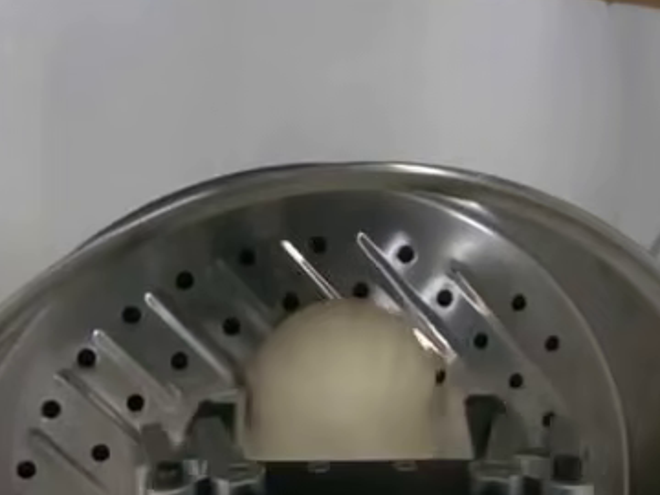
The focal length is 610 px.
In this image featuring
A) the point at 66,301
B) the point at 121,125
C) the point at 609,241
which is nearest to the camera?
the point at 609,241

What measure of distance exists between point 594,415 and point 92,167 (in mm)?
288

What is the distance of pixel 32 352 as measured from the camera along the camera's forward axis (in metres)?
0.21

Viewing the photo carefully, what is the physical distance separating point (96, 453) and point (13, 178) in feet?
0.60

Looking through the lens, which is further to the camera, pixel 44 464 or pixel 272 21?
pixel 272 21

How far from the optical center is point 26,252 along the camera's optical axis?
1.109ft

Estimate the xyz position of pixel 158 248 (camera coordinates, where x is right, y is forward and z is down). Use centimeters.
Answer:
(-6.3, 22.1, 0.0)

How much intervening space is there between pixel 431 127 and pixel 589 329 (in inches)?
7.19

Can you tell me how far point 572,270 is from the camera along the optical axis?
0.800 feet

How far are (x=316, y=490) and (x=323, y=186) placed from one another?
0.262 feet

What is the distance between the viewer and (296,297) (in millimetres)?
236

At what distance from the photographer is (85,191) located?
34.3 cm

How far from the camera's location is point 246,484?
145mm

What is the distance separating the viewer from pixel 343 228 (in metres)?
0.24

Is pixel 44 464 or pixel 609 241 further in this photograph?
pixel 44 464

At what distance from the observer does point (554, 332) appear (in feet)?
0.85

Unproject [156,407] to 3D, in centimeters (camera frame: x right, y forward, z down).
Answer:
(-6.6, 22.8, 6.1)

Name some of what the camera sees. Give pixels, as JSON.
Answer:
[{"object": "bun", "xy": [347, 382]}]
